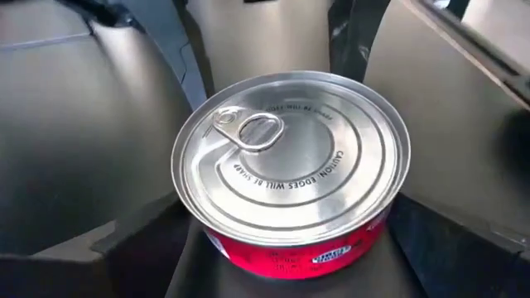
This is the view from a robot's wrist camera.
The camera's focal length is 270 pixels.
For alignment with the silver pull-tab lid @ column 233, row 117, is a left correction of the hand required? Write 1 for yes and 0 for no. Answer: 1
